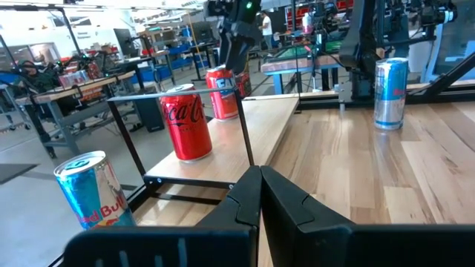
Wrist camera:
How much jaw opening does the red can at (x=182, y=107) require?
=> 60 mm
real length of the red can at (x=182, y=107)?
=> 111 mm
At what distance from the camera does the red can at (x=182, y=107) appear?
=> 372 mm
